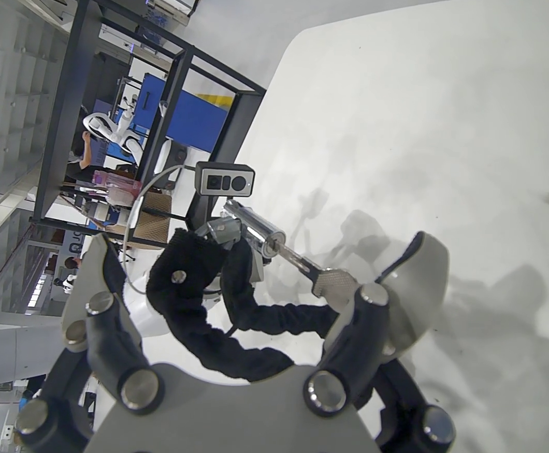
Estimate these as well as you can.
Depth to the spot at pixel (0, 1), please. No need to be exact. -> Around 3.2 m.
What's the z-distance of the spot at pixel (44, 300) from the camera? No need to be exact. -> 4.5 m or so.
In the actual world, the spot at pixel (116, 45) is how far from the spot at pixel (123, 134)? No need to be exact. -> Around 3.2 m.
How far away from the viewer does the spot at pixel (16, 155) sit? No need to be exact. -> 4.8 m or so.
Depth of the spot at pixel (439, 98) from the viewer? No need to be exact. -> 0.3 m from the camera.
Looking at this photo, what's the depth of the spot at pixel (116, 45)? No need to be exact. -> It's roughly 4.2 m from the lens.
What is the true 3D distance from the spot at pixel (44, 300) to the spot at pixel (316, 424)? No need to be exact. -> Around 6.8 m, point to point.
